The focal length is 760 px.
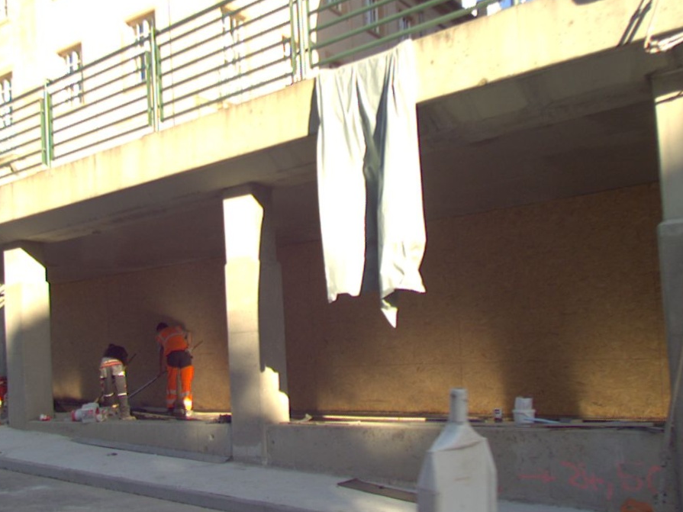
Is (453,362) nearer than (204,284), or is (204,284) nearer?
(453,362)

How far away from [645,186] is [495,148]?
280cm

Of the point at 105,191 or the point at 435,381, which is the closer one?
the point at 105,191

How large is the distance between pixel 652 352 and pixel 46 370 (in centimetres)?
768

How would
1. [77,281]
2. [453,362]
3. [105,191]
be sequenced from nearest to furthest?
1. [105,191]
2. [453,362]
3. [77,281]

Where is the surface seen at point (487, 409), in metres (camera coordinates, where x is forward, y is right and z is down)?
(10.47, 1.94, 2.02)

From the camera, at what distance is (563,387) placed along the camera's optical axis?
9.95 metres

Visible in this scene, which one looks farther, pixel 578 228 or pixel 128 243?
pixel 128 243

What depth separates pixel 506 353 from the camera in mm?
10387

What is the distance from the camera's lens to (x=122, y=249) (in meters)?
11.7

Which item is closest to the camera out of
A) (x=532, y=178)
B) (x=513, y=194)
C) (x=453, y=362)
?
(x=532, y=178)

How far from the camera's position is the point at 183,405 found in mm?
12787

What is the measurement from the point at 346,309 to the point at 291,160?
16.1 feet

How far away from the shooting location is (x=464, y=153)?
7801 millimetres

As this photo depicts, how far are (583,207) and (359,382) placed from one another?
3.98 m

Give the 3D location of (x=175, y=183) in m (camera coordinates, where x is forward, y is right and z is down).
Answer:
(7.97, -1.76, -0.75)

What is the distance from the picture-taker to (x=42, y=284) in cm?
1014

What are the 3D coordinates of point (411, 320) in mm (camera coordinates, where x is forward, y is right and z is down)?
(11216, 993, 906)

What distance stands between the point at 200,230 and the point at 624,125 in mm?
5587

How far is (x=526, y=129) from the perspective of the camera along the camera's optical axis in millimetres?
6626

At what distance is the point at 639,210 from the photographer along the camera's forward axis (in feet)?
31.7

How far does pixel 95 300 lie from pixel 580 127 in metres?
10.7

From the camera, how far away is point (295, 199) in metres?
9.18
